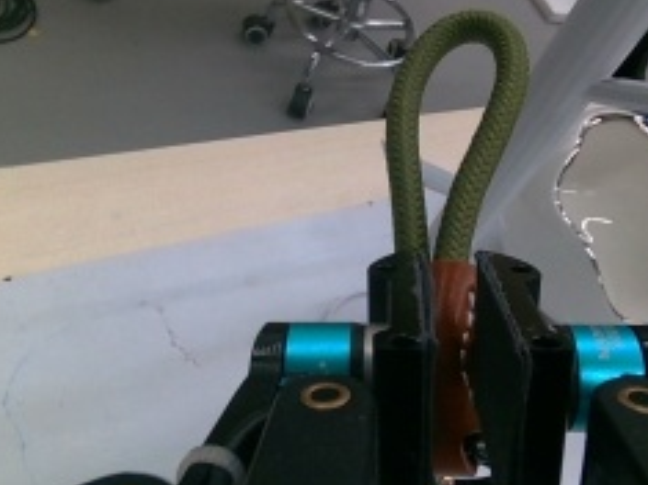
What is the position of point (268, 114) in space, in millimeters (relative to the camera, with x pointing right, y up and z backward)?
(-119, 286, -1384)

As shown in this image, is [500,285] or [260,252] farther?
[260,252]

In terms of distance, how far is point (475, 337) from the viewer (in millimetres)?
100

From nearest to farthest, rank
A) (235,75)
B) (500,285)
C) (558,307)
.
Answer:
(500,285)
(558,307)
(235,75)

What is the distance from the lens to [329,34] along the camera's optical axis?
1.53 meters

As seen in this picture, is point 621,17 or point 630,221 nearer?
point 621,17

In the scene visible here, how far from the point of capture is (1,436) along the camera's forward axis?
253mm

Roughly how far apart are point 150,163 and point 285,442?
336 mm

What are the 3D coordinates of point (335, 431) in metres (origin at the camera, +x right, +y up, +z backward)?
(0.001, -0.021, -0.064)

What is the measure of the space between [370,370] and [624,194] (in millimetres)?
333

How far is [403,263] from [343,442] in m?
0.04

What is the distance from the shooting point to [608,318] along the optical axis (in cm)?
29.0

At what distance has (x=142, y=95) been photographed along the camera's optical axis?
1310 millimetres

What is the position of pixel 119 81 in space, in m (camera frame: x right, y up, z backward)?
(-0.418, 0.333, -1.315)

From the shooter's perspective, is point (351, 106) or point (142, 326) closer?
point (142, 326)

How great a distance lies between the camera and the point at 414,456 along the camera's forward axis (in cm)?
7.9

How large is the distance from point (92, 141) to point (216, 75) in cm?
33.5

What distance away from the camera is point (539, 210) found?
295mm

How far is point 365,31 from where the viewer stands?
5.146 feet

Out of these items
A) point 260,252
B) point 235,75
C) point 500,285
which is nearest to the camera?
point 500,285

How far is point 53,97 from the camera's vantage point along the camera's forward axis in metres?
1.24

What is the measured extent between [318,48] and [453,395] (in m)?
1.42
